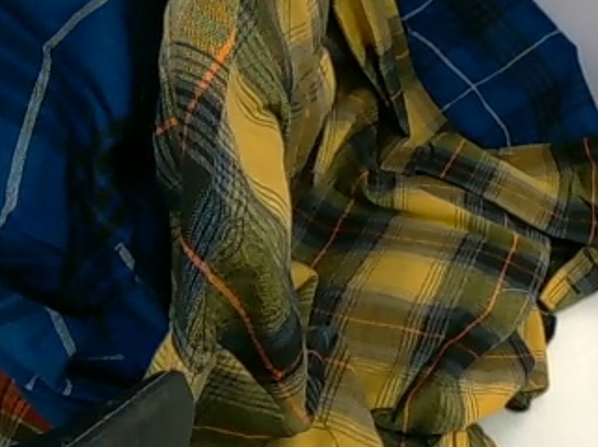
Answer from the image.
what is distance of the point at (544,174) to the camera
Use inches. Answer in a sentence. The point at (544,174) lies at roughly 25.8 in from the camera.
What depth would a depth sensor at the camera report for the point at (498,82)? Use inches. Answer in a sentence. From the viewpoint of this photo, the point at (498,82) is 26.6 in away.
how much deeper in the frame is the point at (390,304) than the point at (231,306)
Use inches. Answer in a sentence. Seen from the camera, the point at (390,304) lies further off than the point at (231,306) by about 9.8 in.
which one is more distant the point at (379,231) or the point at (30,371)
Answer in a sentence. Of the two, the point at (379,231) and the point at (30,371), the farther is the point at (379,231).
Work out how far the point at (548,235) is from the camera's viewpoint. Use inches. Answer in a sentence. From where the picture was taken, the point at (548,235) is about 23.1 in away.
